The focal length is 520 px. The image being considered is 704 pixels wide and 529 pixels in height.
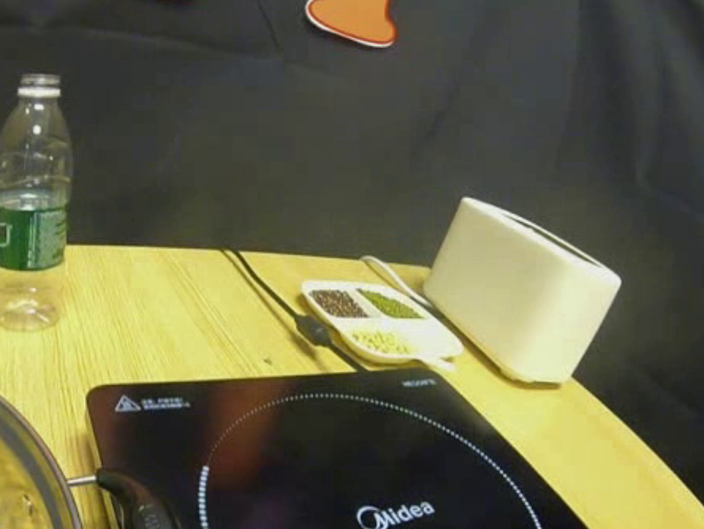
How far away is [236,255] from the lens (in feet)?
2.061

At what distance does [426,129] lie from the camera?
816 millimetres

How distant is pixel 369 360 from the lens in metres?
0.438

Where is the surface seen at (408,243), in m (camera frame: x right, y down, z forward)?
(0.105, -0.045, 0.917)

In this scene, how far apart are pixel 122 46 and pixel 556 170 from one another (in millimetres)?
860

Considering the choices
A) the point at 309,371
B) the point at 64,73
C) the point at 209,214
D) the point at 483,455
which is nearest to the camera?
the point at 483,455

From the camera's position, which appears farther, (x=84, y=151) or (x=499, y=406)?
(x=84, y=151)

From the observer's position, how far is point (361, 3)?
667 millimetres

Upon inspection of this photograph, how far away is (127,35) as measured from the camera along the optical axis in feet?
1.739

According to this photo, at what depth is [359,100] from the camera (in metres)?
0.734

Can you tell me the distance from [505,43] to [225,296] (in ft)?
2.402

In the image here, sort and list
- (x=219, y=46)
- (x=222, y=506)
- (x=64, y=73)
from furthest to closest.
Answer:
(x=219, y=46)
(x=64, y=73)
(x=222, y=506)

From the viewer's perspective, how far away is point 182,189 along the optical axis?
2.139 ft

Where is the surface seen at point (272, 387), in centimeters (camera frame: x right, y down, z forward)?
(-4.5, 8.1, 28.6)

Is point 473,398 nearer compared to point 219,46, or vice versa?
point 473,398

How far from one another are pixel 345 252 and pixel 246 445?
63.6cm

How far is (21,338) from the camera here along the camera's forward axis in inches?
12.79

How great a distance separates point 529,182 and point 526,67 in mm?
264

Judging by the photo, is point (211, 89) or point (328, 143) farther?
point (328, 143)

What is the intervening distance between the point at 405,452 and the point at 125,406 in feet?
0.523

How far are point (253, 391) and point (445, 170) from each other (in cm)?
69.6

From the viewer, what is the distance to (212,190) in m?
0.678

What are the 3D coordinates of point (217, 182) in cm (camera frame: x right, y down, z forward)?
(-17.7, -13.0, 67.6)
